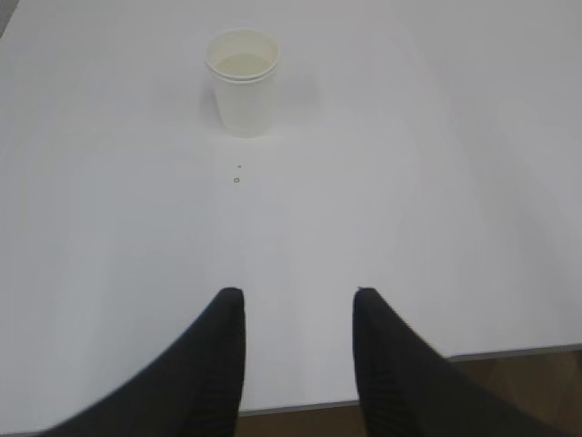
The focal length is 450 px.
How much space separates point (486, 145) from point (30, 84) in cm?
51.1

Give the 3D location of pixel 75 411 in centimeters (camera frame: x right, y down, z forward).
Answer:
(-15.4, 14.8, 32.1)

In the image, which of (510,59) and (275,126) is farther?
(510,59)

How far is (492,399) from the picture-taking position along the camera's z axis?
70mm

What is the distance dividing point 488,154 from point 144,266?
0.360 m

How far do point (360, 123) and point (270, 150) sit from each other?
10.7 cm

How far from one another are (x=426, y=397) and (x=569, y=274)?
1.287 feet

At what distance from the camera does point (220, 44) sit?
44.3cm

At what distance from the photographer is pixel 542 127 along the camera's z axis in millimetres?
496

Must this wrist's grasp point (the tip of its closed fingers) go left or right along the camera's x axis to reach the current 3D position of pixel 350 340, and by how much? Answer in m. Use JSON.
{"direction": "right", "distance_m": 0.045}

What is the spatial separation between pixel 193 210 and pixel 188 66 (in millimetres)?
212

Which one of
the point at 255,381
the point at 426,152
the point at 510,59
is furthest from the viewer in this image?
the point at 510,59

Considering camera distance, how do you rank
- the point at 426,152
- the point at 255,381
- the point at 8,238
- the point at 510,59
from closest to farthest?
the point at 255,381, the point at 8,238, the point at 426,152, the point at 510,59

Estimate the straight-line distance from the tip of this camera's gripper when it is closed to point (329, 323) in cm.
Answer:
25.2

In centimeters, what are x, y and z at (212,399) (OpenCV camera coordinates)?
(-1.4, 3.6, 8.3)

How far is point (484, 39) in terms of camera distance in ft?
1.924

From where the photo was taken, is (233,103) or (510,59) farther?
(510,59)

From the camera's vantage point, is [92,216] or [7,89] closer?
[92,216]

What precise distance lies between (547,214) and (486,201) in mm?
56

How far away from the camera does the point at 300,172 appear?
45.2 centimetres

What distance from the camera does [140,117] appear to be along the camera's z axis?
0.489 metres

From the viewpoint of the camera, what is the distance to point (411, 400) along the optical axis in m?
0.070

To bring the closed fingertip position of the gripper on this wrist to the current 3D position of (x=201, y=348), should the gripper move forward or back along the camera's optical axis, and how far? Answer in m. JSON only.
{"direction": "back", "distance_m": 0.034}

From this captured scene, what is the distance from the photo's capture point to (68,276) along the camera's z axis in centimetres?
38.0

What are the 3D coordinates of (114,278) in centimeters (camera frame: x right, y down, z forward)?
(-15.0, 6.3, 38.0)

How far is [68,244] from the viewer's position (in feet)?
1.304

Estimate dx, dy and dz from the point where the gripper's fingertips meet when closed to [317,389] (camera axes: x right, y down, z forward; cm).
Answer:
(1.7, 10.6, 21.3)
